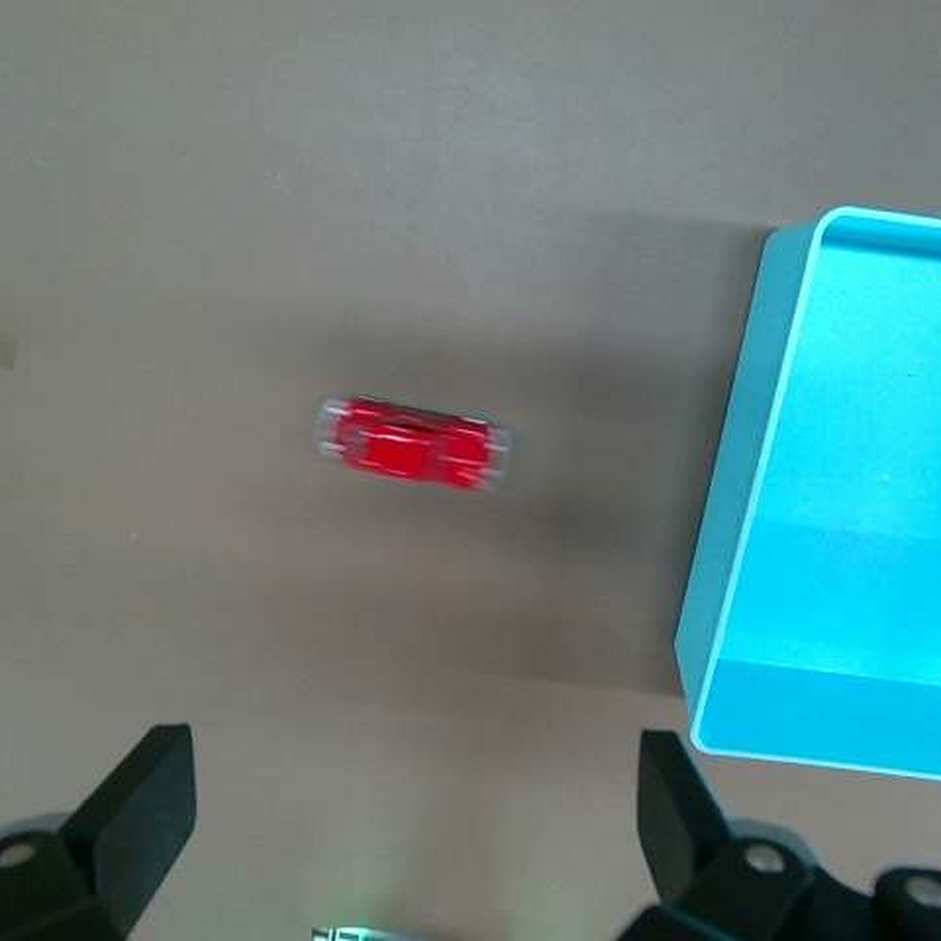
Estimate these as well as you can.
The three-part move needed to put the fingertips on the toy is 0.02m to the left, 0.04m up and 0.33m forward.
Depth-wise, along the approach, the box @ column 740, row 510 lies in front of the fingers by 0.27m.
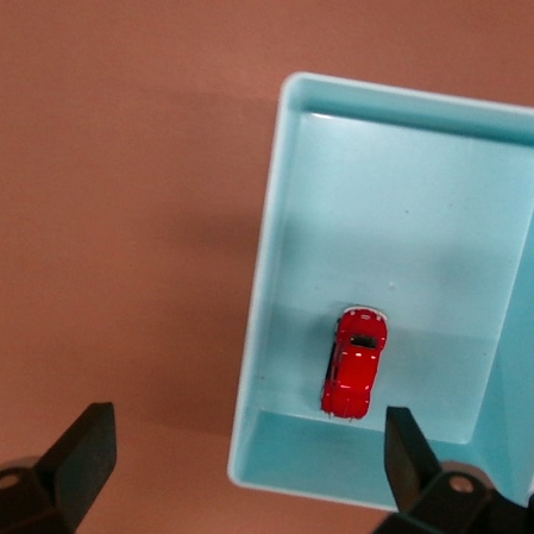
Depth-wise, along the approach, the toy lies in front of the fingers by 0.24m.
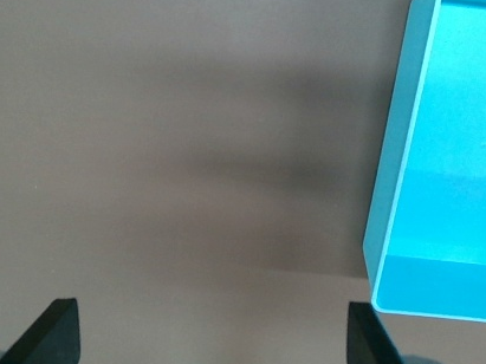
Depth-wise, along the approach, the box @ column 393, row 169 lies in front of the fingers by 0.29m.
